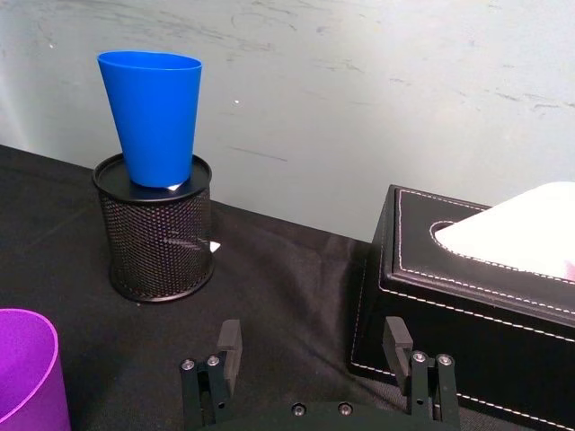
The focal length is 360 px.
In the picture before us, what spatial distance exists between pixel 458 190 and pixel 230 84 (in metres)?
0.433

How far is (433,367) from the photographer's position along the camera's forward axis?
0.134 metres

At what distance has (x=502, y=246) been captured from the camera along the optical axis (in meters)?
0.227

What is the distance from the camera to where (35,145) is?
2.801ft

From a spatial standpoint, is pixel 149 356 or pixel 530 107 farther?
pixel 530 107

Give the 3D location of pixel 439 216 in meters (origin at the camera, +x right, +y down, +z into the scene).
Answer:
(0.117, 0.001, 0.270)

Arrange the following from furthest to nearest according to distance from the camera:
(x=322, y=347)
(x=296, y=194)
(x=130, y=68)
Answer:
(x=296, y=194) > (x=322, y=347) > (x=130, y=68)

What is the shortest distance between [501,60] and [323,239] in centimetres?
36.5

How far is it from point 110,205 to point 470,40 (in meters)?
0.502

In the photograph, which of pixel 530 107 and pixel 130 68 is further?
pixel 530 107

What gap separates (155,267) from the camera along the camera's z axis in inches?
10.39

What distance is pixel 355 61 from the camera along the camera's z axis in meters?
0.541

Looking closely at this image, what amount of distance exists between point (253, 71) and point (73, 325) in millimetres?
481

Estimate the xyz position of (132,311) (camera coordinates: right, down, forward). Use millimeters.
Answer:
(-120, 74, 273)

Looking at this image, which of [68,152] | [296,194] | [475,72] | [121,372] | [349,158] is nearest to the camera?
[121,372]

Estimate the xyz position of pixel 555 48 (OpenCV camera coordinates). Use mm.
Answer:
(351, -219, 459)

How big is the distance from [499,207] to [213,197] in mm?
607

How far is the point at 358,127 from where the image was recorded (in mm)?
589

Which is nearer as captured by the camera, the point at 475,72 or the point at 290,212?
the point at 475,72

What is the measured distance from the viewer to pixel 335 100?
0.579 metres

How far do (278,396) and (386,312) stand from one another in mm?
90

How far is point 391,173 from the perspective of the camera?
0.613 meters

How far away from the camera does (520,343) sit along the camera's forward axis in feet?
0.661
